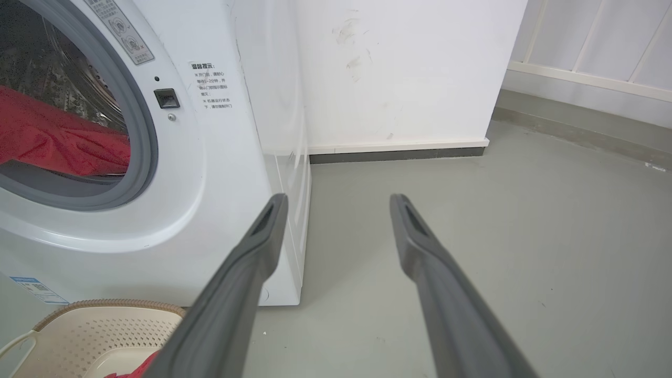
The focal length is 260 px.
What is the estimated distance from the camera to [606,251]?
0.639 meters

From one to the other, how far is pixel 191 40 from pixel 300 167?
0.425m

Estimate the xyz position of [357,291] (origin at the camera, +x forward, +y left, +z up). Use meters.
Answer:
(0.604, -0.055, -0.249)

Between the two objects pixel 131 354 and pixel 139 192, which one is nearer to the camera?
pixel 139 192

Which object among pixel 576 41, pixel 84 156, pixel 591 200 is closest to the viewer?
pixel 84 156

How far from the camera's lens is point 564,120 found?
1091 mm

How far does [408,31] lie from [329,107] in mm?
327

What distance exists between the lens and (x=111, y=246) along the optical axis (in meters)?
0.433

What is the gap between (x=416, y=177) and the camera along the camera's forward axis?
3.044 feet

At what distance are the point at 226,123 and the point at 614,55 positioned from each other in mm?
1598

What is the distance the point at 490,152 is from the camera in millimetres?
1027

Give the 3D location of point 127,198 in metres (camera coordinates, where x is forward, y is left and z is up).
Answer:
(0.379, 0.309, -0.020)

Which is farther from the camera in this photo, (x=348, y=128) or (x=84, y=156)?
(x=348, y=128)

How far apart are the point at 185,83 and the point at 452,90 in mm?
831

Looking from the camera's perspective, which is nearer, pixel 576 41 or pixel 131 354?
pixel 131 354

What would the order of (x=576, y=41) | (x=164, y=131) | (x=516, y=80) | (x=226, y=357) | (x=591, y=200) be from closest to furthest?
(x=226, y=357)
(x=164, y=131)
(x=591, y=200)
(x=576, y=41)
(x=516, y=80)

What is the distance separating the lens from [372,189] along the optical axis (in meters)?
0.890

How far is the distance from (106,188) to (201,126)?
22.9cm

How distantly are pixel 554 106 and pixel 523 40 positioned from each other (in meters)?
0.345

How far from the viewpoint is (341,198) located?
34.01 inches

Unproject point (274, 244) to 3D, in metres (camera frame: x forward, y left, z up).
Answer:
(0.088, 0.020, -0.020)

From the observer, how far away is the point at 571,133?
1052 millimetres

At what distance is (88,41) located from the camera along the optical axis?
0.250 m
